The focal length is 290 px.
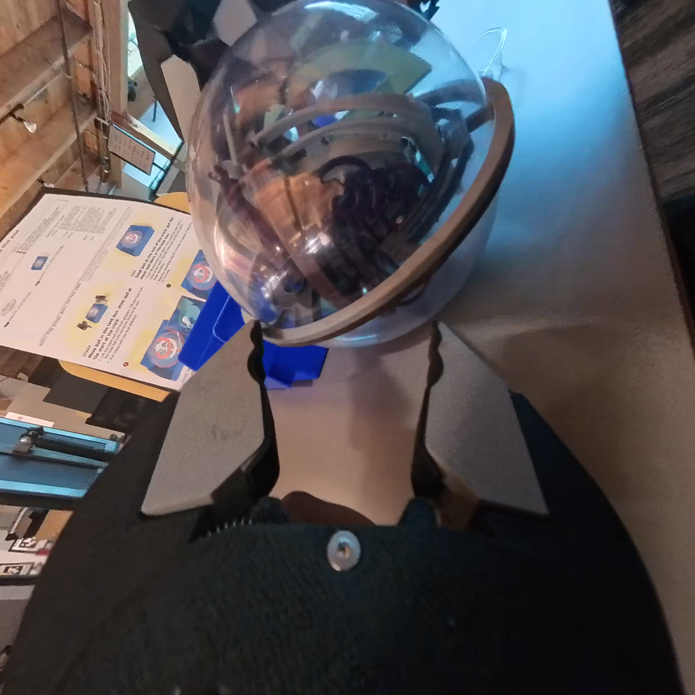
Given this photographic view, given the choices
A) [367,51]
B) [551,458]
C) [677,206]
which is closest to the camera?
[551,458]

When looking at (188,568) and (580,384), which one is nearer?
(188,568)

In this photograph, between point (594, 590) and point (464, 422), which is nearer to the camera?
point (594, 590)

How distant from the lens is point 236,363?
100mm

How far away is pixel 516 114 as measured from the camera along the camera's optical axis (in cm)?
21.3

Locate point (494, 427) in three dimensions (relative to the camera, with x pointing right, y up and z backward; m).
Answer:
(0.039, -0.021, -0.077)

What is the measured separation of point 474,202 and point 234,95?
0.101 m

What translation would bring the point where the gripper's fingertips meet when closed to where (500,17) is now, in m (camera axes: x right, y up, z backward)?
(0.160, 0.331, -0.153)

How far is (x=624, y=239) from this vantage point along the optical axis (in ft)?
0.397

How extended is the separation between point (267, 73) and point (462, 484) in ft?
0.498

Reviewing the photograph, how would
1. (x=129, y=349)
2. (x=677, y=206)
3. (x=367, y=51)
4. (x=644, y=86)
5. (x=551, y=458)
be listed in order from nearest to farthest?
(x=551, y=458), (x=367, y=51), (x=677, y=206), (x=129, y=349), (x=644, y=86)

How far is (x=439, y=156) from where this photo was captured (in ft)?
0.332

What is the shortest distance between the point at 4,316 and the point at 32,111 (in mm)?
5854

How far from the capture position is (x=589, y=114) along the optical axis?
0.162 metres

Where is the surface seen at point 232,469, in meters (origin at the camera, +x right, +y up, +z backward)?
(-0.026, -0.028, -0.067)

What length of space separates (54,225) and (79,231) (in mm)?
57

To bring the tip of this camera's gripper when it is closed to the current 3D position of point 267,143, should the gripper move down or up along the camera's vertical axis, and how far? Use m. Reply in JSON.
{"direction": "up", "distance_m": 0.061}

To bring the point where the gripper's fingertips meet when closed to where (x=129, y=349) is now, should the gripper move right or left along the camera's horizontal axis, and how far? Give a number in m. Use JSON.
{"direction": "left", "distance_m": 0.308}

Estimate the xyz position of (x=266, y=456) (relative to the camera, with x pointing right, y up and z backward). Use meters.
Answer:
(-0.020, -0.027, -0.071)

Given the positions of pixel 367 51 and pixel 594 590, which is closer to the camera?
pixel 594 590

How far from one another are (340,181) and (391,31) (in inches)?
2.39

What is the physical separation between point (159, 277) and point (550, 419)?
20.46 inches

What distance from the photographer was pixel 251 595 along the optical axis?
45 mm

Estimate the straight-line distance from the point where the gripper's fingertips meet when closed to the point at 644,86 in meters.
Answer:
1.560

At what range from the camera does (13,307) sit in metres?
0.435

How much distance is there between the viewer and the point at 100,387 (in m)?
2.128

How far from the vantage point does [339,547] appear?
0.052m
